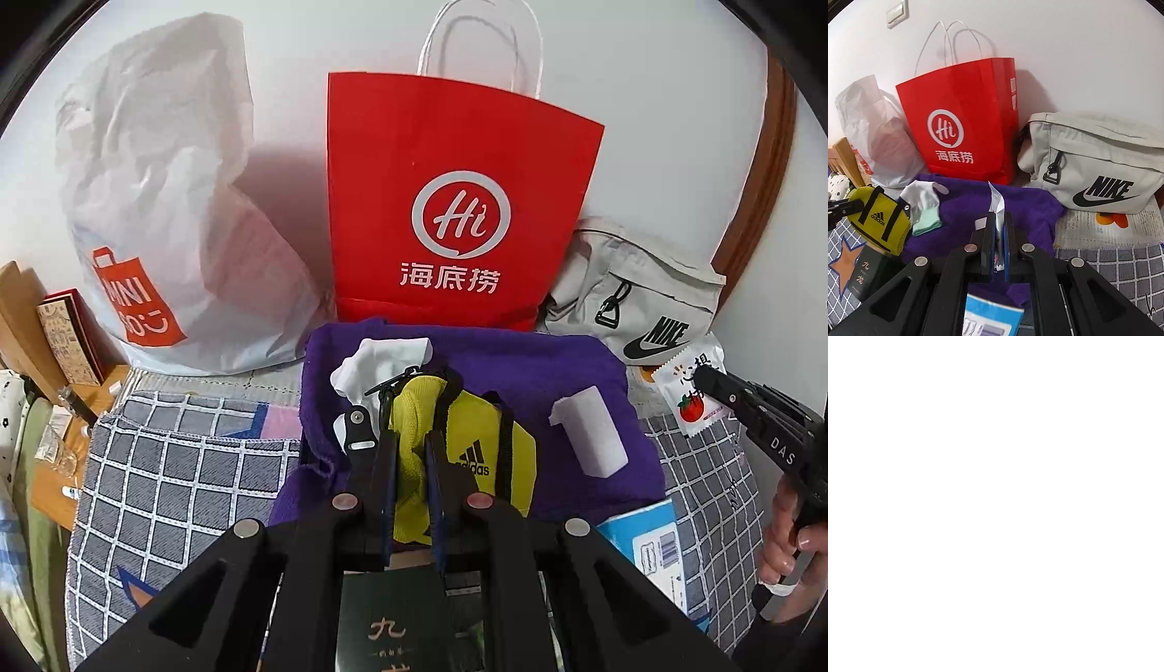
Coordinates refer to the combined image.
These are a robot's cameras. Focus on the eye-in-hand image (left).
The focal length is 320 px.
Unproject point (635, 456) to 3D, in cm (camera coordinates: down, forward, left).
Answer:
(10.1, 25.7, -23.6)

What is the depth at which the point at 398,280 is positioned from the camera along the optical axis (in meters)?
0.300

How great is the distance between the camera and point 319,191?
32.1cm

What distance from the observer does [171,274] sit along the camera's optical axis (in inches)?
6.62

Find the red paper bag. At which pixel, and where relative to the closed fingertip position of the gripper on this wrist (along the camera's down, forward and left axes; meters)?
(455, 206), offset (-0.161, 0.111, -0.039)

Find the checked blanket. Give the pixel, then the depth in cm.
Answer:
(181,465), 22.8 cm

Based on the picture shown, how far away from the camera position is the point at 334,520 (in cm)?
6.7

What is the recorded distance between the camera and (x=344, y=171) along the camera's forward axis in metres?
0.217

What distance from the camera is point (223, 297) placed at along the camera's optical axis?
20.5cm

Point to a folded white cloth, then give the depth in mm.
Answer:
[587,436], 246 mm

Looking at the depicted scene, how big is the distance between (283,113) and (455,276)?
10.37 inches

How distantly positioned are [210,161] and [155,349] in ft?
0.585

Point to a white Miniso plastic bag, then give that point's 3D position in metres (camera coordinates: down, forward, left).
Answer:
[156, 206], at (-0.097, 0.136, 0.160)

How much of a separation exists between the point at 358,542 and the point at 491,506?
34 millimetres

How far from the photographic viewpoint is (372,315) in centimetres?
33.5

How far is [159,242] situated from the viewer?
0.494 ft

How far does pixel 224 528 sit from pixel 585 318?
43.5 cm

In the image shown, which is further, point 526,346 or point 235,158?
point 526,346

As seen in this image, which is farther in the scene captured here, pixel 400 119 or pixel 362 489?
pixel 400 119

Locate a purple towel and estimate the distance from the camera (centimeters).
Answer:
(518, 371), 33.9 centimeters

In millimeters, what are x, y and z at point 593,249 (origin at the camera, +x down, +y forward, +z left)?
(-122, 296, -205)

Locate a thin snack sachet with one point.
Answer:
(689,393)

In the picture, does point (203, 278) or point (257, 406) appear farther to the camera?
point (257, 406)
